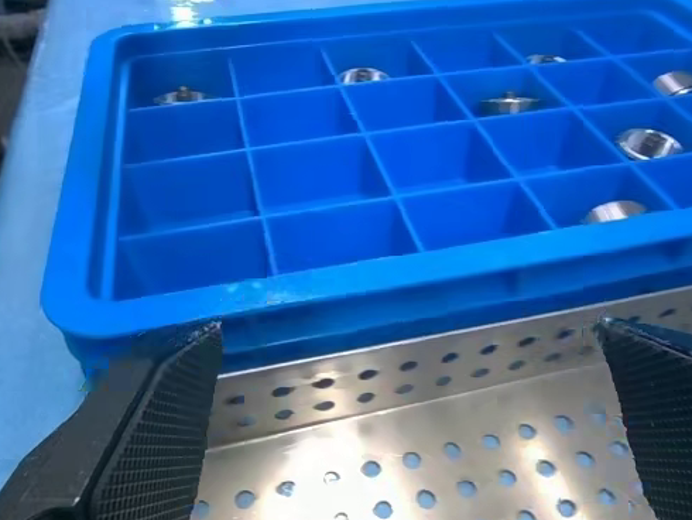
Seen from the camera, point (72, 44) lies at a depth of 452 mm.
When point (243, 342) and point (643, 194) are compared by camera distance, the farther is point (643, 194).
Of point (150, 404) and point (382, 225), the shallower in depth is point (150, 404).
